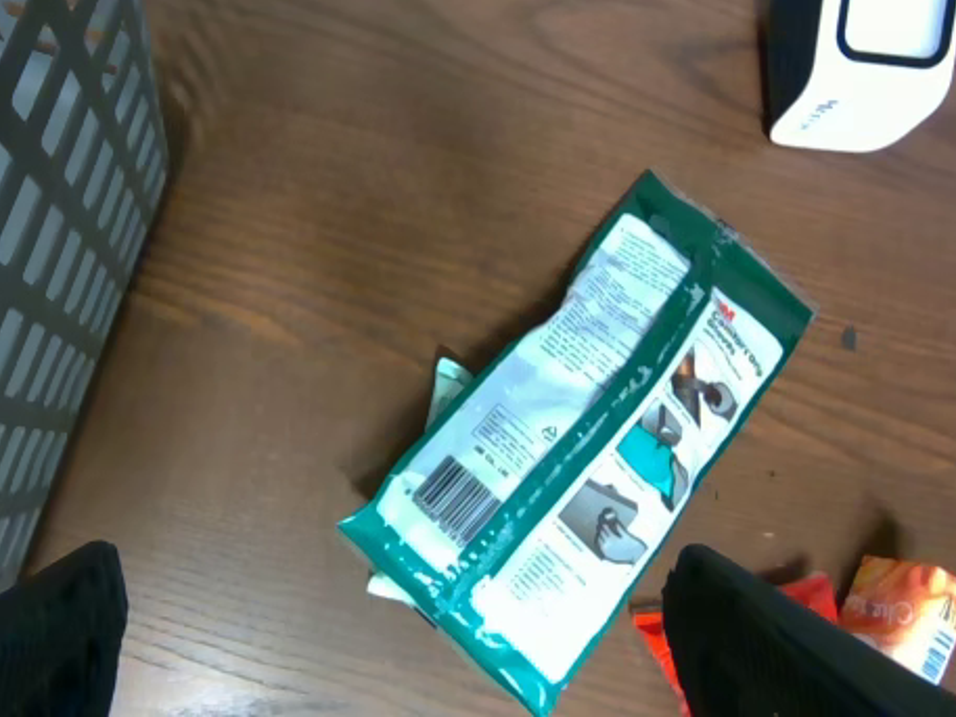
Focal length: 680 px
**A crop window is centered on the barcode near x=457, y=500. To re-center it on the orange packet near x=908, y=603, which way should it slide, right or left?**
right

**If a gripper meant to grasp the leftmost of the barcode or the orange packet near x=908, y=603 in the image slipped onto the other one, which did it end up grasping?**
the orange packet

